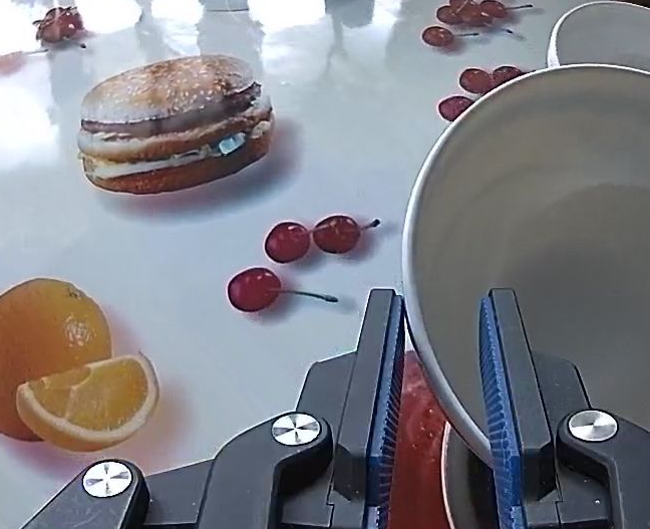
(1) Is it the large white bowl at (616, 272) or the surface at (352, 162) that's closer to the camera?
Solution: Of the surface at (352, 162) and the large white bowl at (616, 272), the one nearer the lens is the large white bowl at (616, 272).
(2) Quick one: the surface at (3, 81) or the surface at (481, 169), which is farther out from the camera?
Solution: Between the surface at (481, 169) and the surface at (3, 81), the greater distance from the camera belongs to the surface at (3, 81).
(3) is the table at (200, 41) behind the surface at (348, 475) depth-wise
(Y/N)
Solution: Y.
(4) Tell me if the surface at (176, 236) is farther away than the surface at (84, 34). (Y/N)
Solution: N.
